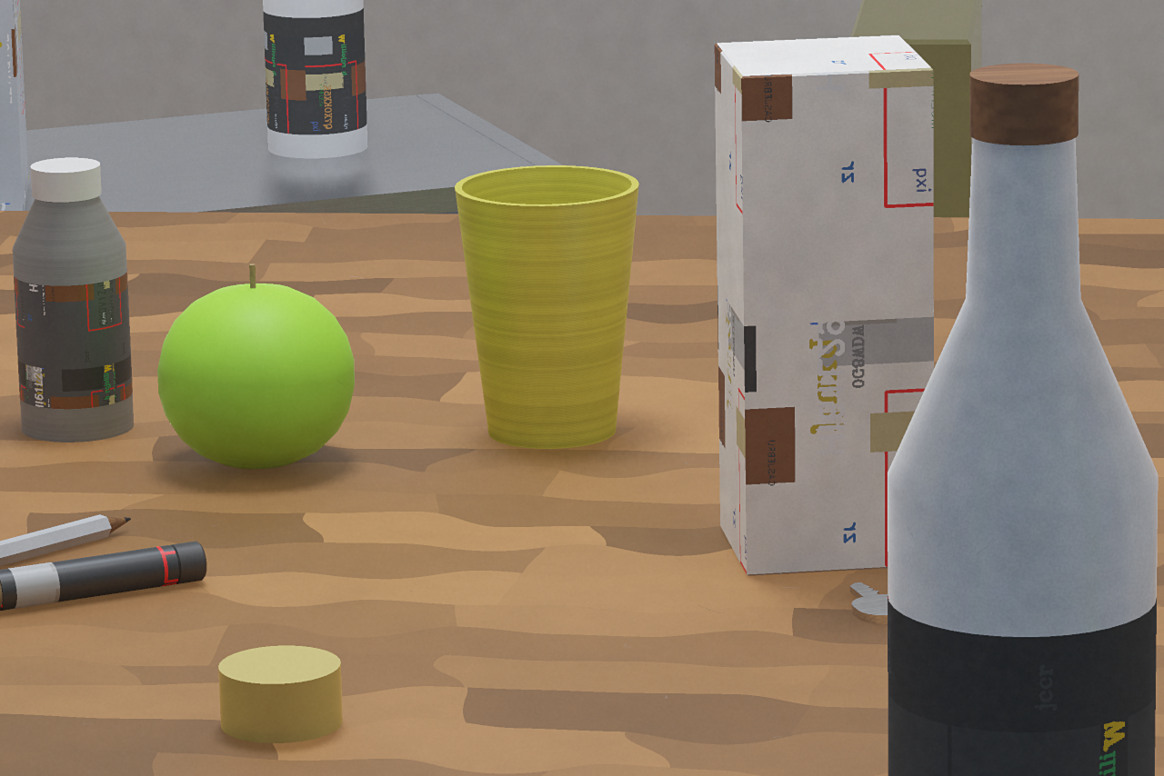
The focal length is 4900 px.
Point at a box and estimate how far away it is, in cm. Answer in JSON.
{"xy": [819, 292], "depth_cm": 189.3}
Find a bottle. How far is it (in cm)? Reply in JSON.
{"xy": [1022, 490], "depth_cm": 134.7}
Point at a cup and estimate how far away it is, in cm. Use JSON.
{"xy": [549, 298], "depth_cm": 207.7}
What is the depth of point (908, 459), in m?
1.370
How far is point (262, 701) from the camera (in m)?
1.734
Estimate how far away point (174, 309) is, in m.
2.353
